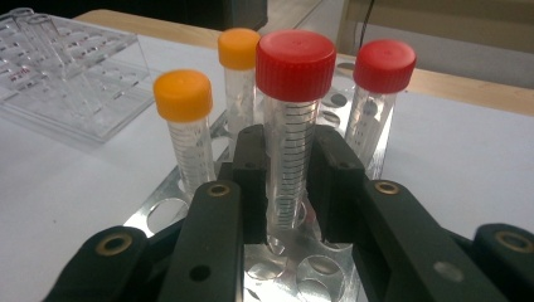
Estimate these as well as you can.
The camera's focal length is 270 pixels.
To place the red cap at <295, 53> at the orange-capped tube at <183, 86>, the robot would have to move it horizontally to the left in the image.
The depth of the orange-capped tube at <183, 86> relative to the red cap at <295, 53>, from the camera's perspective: farther.
